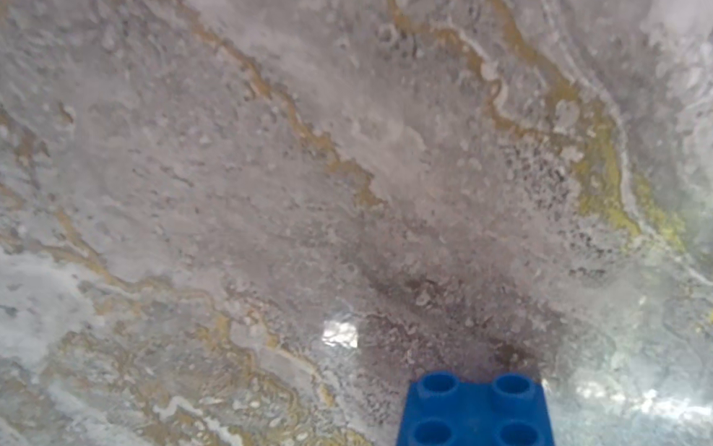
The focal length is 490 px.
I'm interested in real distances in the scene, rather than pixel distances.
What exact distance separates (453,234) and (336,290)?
0.029 m

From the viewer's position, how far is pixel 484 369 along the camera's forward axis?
108 mm

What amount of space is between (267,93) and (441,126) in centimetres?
3.4

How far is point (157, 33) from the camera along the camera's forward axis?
0.107 meters

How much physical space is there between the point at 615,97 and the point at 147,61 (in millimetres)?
91

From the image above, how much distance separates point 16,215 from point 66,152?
0.019 m

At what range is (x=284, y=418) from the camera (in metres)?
0.123

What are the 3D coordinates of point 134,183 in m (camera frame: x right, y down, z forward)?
(-0.045, -0.007, 0.116)

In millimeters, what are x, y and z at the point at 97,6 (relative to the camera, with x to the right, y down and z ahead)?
(-46, -37, 108)

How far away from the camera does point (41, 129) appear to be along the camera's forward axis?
4.63 inches

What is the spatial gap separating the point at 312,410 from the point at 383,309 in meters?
0.032

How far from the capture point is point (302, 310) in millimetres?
115

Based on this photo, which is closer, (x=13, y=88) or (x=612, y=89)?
(x=612, y=89)

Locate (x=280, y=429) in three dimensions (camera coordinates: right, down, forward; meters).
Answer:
(-0.018, 0.048, 0.124)

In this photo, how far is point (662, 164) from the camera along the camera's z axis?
0.088m

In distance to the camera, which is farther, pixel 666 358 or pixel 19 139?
pixel 19 139

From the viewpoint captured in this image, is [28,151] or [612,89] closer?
[612,89]

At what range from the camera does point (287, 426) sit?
0.124 m

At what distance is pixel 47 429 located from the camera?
140 mm

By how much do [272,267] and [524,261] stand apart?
2.17 inches

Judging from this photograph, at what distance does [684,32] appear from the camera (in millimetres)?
82
